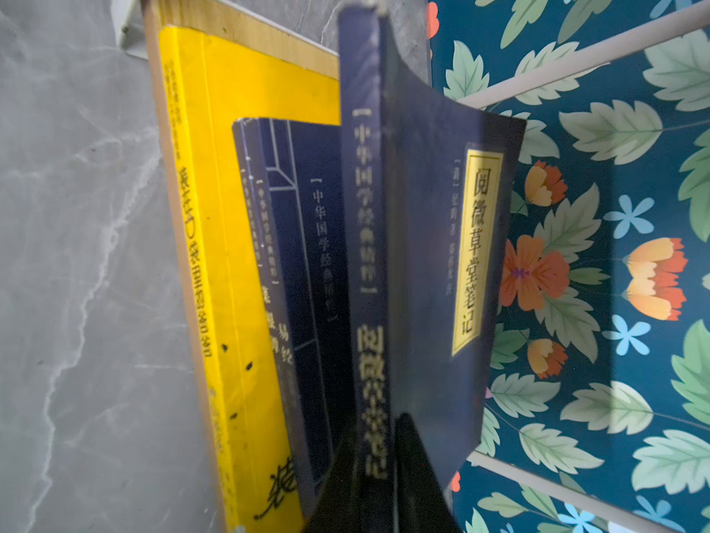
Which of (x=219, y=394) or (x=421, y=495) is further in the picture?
(x=219, y=394)

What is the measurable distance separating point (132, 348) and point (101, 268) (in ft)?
0.10

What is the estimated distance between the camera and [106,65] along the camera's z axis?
0.392 ft

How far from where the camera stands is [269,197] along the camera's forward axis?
9.4 centimetres

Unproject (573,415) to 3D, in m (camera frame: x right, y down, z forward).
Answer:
(0.212, 0.135, 0.278)

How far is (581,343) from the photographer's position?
0.26 m

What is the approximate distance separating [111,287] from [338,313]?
89mm

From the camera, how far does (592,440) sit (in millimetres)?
270

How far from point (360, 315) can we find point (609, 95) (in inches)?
11.57

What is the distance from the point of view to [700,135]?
0.19m

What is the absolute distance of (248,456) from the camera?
0.11 m

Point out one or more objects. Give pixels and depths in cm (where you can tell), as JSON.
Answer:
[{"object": "yellow label", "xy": [477, 253]}, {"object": "yellow book", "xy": [227, 184], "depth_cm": 10.3}]

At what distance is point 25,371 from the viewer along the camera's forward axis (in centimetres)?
11.0

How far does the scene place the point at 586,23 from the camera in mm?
225

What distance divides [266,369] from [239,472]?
3.3 cm

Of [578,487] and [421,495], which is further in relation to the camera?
[578,487]

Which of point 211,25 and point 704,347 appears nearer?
point 211,25

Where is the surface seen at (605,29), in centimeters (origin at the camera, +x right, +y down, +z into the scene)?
(20.0, -17.8, 21.9)
